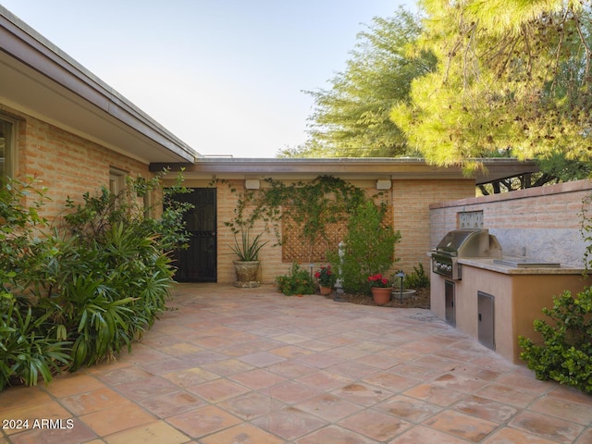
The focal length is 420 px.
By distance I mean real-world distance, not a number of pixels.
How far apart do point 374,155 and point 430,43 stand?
988cm

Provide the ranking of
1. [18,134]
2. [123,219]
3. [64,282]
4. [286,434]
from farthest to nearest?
[123,219] > [18,134] > [64,282] > [286,434]

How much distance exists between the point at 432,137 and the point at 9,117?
475 centimetres

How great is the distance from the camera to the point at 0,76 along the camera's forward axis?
137 inches

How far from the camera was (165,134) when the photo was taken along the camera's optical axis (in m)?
6.32

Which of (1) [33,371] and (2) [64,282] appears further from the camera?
(2) [64,282]

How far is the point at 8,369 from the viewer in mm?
3053

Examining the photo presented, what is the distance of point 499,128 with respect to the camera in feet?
16.8

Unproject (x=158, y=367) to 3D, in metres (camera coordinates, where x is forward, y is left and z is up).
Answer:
(3.78, 1.23, -1.30)

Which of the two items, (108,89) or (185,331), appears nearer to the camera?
(108,89)

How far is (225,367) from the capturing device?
12.5 ft

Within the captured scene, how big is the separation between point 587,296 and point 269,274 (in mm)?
6648

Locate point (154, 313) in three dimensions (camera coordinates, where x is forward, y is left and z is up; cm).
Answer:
(505, 169, -109)

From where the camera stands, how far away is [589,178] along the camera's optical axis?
3742mm

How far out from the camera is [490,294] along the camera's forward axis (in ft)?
14.1

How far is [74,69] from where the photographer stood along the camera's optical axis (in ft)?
11.9

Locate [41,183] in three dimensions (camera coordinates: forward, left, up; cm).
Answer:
(477, 287, 43)

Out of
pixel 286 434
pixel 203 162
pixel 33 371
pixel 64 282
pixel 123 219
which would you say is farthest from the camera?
pixel 203 162

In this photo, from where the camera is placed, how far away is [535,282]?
12.5ft

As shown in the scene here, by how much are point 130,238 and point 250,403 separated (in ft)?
9.24

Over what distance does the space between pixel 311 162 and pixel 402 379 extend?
5495mm

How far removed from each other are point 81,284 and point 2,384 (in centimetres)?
96

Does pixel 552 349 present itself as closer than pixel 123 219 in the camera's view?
Yes
